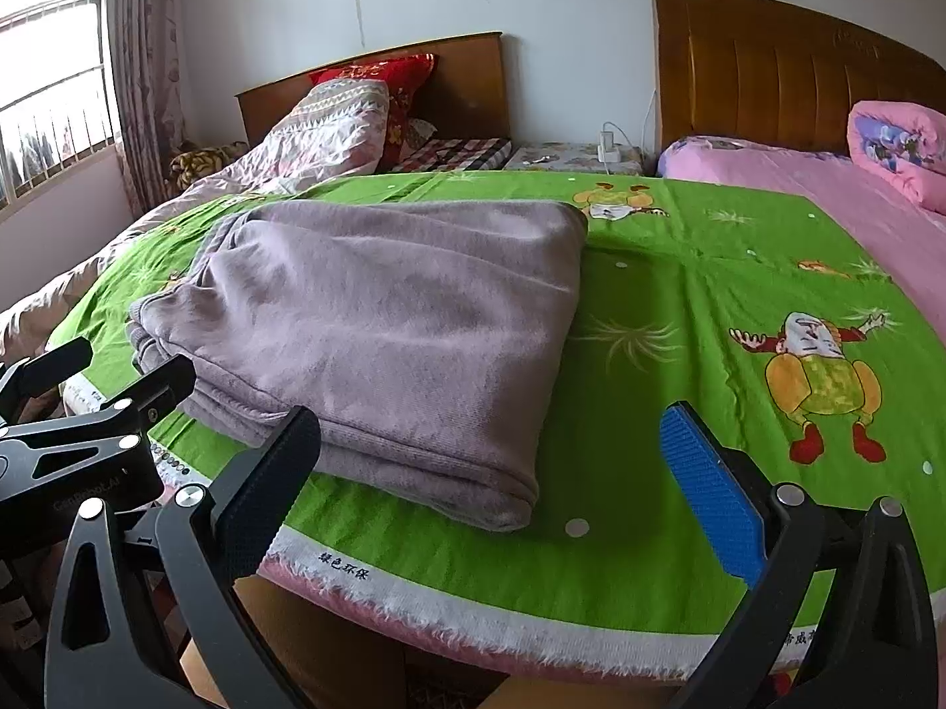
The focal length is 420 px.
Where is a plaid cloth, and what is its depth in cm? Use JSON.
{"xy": [443, 155], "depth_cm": 147.4}
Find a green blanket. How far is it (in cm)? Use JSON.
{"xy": [739, 302], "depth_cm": 27.9}
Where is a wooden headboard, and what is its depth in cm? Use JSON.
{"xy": [754, 68], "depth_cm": 109.9}
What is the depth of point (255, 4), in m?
1.51
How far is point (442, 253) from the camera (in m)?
0.26
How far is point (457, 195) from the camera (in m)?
0.54
